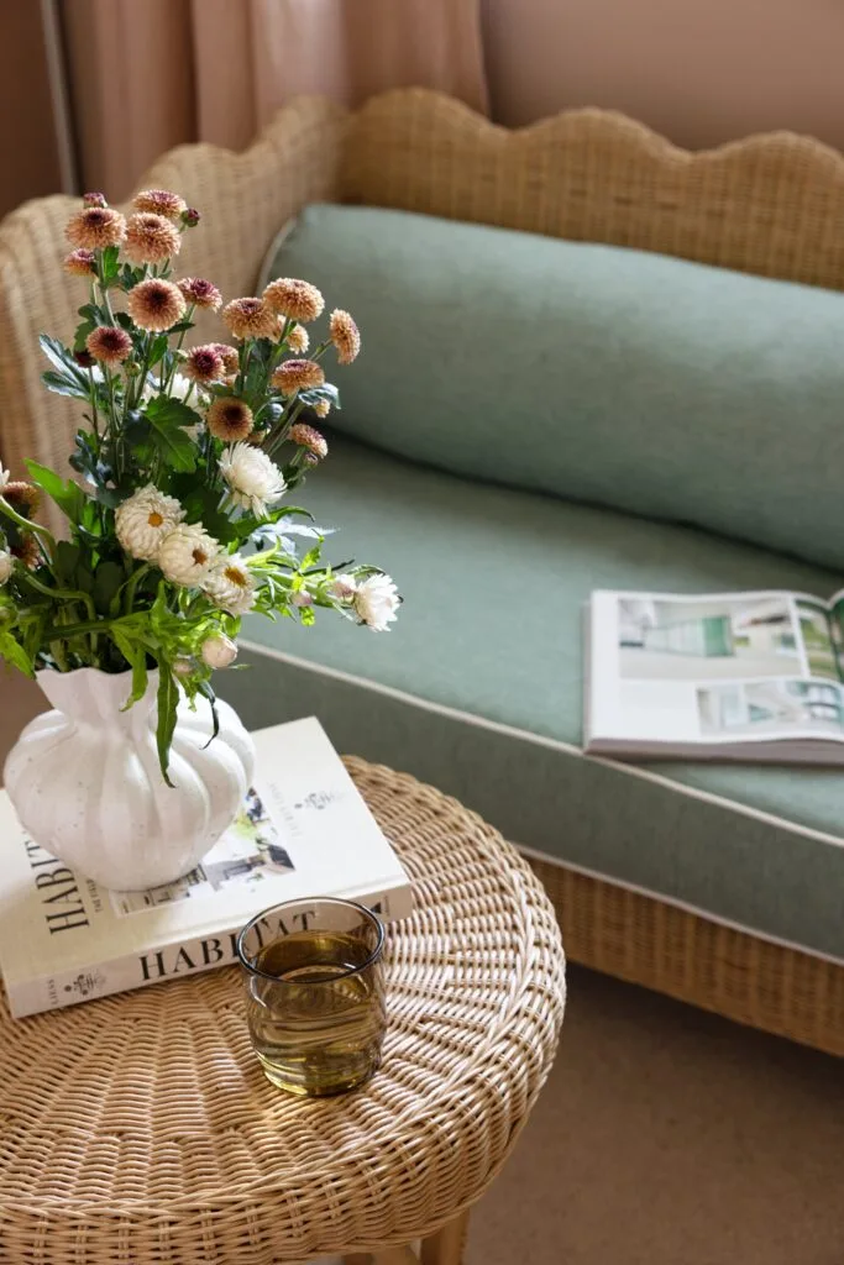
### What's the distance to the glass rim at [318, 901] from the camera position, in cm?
121.5 centimeters

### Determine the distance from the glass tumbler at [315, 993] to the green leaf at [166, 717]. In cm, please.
16.5 centimeters

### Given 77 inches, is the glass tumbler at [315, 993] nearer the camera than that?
yep

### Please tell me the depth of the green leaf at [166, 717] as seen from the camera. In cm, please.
117.9 centimeters

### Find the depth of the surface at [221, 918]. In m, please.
1.280 meters

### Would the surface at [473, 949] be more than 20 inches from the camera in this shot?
yep

